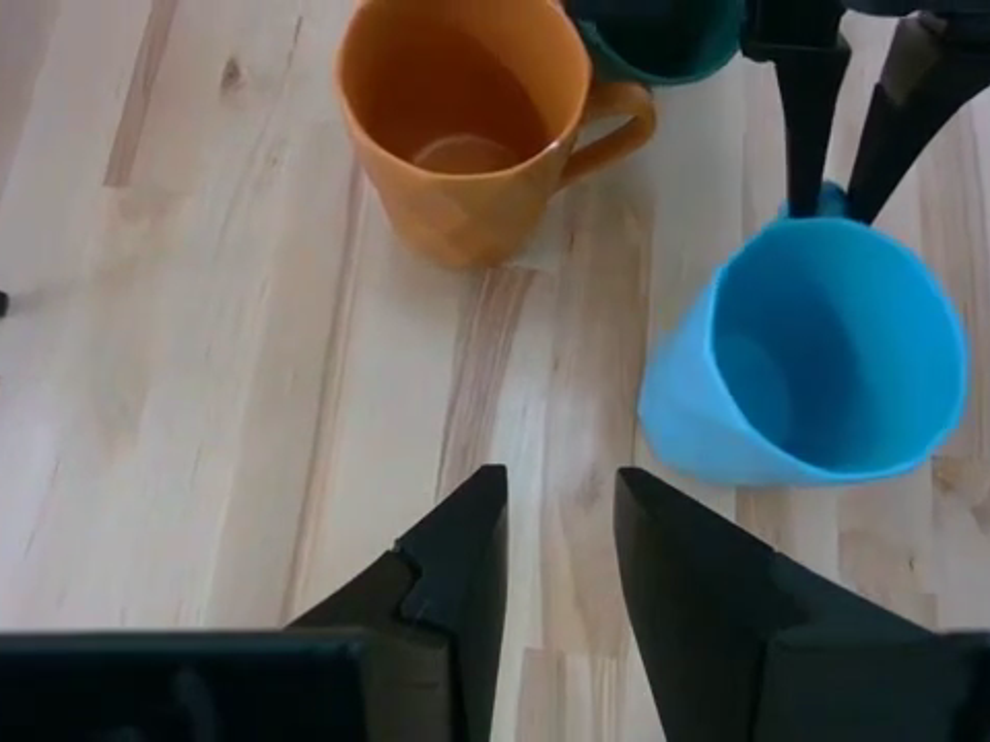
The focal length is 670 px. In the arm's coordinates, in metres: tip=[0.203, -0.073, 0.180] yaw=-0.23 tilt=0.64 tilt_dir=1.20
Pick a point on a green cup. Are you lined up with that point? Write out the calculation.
Green cup: at (669, 50)
Going straight down, the gripper lands at: (485, 542)
Gap right in the picture ≈ 0.059 m
Gap up in the picture ≈ 0.169 m
Picture right, in the arm's axes = (cos(yaw), sin(yaw)) = (cos(-0.23), sin(-0.23)) = (0.974, -0.228)
Picture up, in the arm's axes = (-sin(yaw), cos(yaw)) = (0.228, 0.974)
Move = gap right * picture right + gap up * picture up = 0.059 * (0.974, -0.228) + 0.169 * (0.228, 0.974) = (0.096, 0.151) m
Target = tip + move = (0.203, -0.073) + (0.096, 0.151) = (0.299, 0.078) m
Distance to move = sqrt(0.096^2 + 0.151^2) = 0.179 m
Lined up (within 0.02 m)? 0.179 >= 0.02, so no
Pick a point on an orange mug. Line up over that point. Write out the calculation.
Orange mug: at (471, 93)
Going straight down, the gripper lands at: (485, 542)
Gap right in the picture ≈ -0.011 m
Gap up in the picture ≈ 0.190 m
Picture right, in the arm's axes = (cos(yaw), sin(yaw)) = (cos(-0.23), sin(-0.23)) = (0.974, -0.228)
Picture up, in the arm's axes = (-sin(yaw), cos(yaw)) = (0.228, 0.974)
Move = gap right * picture right + gap up * picture up = -0.011 * (0.974, -0.228) + 0.190 * (0.228, 0.974) = (0.033, 0.188) m
Target = tip + move = (0.203, -0.073) + (0.033, 0.188) = (0.236, 0.115) m
Distance to move = sqrt(0.033^2 + 0.188^2) = 0.191 m
Already lined up (within 0.02 m)? 0.191 >= 0.02, so no
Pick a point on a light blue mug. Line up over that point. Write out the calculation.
Light blue mug: at (807, 378)
Going straight down, the gripper lands at: (485, 542)
Gap right in the picture ≈ 0.133 m
Gap up in the picture ≈ 0.066 m
Picture right, in the arm's axes = (cos(yaw), sin(yaw)) = (cos(-0.23), sin(-0.23)) = (0.974, -0.228)
Picture up, in the arm's axes = (-sin(yaw), cos(yaw)) = (0.228, 0.974)
Move = gap right * picture right + gap up * picture up = 0.133 * (0.974, -0.228) + 0.066 * (0.228, 0.974) = (0.145, 0.034) m
Target = tip + move = (0.203, -0.073) + (0.145, 0.034) = (0.348, -0.039) m
Distance to move = sqrt(0.145^2 + 0.034^2) = 0.149 m
Already lined up (within 0.02 m)? 0.149 >= 0.02, so no
